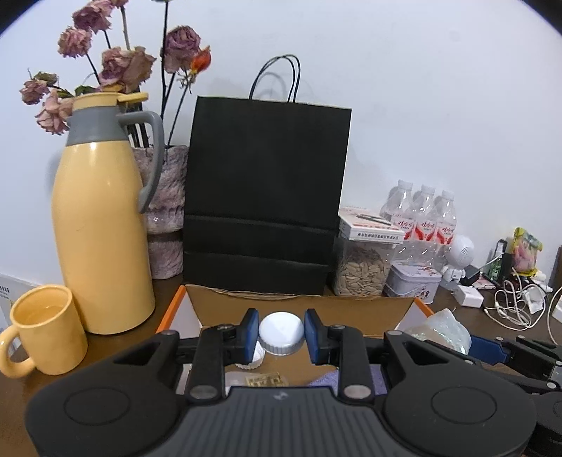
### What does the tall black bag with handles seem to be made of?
Paper

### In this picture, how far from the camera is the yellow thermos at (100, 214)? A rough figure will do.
250 millimeters

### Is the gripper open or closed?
The gripper is open, with a gap between its two black fingers.

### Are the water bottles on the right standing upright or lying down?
Standing upright

